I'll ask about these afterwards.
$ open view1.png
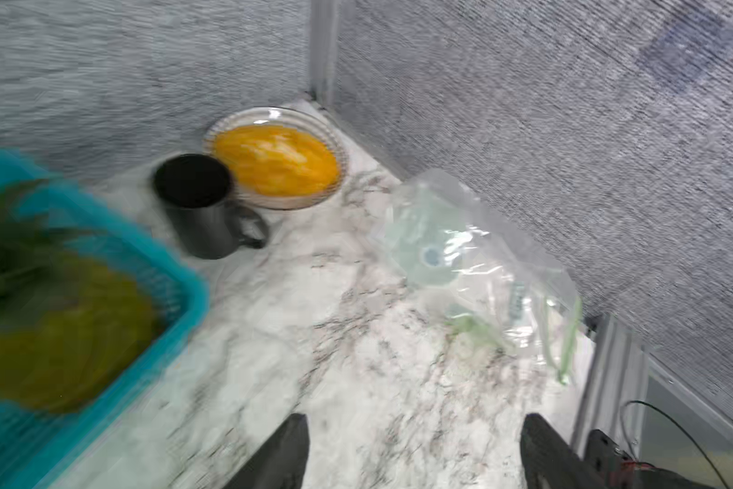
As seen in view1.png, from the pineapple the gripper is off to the right.
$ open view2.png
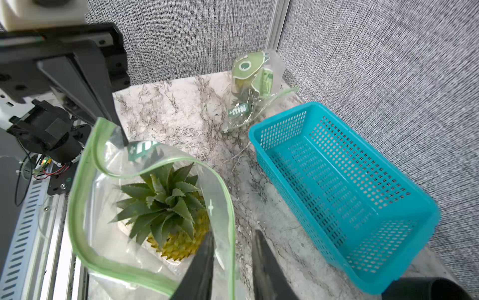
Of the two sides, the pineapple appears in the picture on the left.
